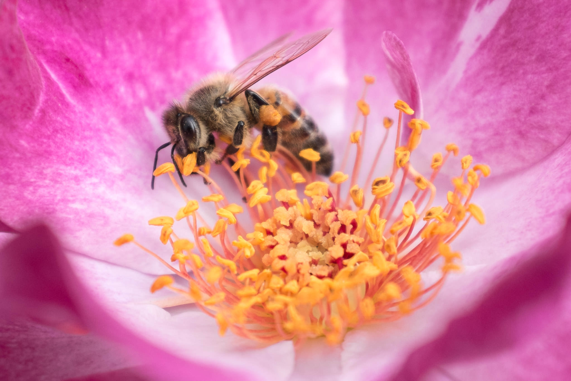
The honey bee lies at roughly 6.3 centimeters from the camera.
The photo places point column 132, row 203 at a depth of 6.3 centimeters.
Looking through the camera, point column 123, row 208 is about 6.3 centimeters away.
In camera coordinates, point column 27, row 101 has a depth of 5.7 centimeters.
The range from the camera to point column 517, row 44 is 6.2 centimeters.
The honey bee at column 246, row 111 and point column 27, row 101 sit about 1.5 centimeters from each other.
